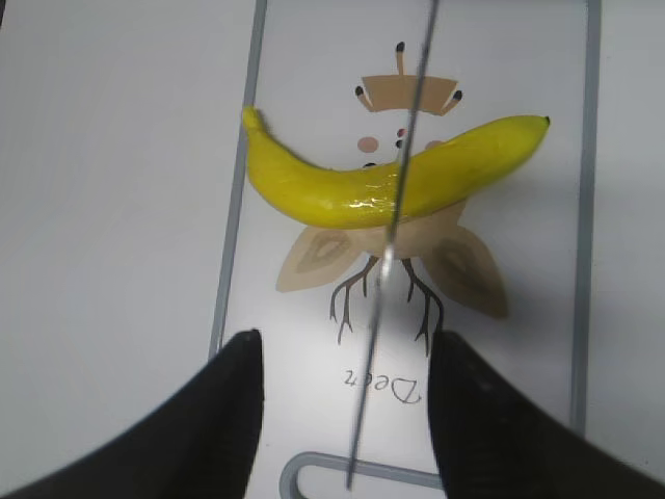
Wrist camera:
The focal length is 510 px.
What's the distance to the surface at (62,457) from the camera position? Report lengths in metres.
0.341 metres or so.

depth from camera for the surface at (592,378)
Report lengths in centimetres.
The camera is 29.3 centimetres from the surface at (592,378).

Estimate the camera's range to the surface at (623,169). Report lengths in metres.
Approximately 0.303 metres.

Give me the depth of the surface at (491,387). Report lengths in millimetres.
The depth is 90 millimetres.

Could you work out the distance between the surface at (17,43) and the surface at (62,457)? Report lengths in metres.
The distance is about 0.300 metres.

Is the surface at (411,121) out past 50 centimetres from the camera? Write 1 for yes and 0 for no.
0

